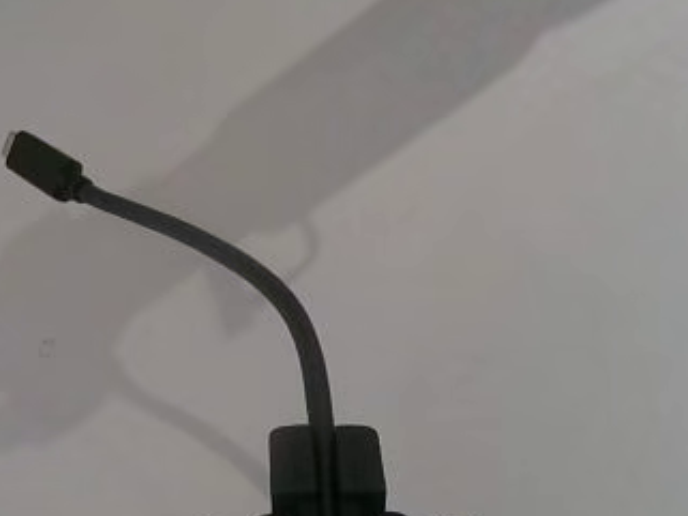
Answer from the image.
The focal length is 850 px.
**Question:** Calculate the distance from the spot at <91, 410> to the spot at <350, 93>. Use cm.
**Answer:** 16.6cm.

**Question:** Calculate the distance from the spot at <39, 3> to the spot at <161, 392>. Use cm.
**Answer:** 32.4cm.

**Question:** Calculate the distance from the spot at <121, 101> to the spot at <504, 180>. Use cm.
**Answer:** 21.0cm.

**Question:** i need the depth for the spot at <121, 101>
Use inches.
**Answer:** 16.6in.

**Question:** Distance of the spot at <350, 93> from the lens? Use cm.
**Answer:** 35.9cm.

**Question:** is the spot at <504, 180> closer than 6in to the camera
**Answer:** No.

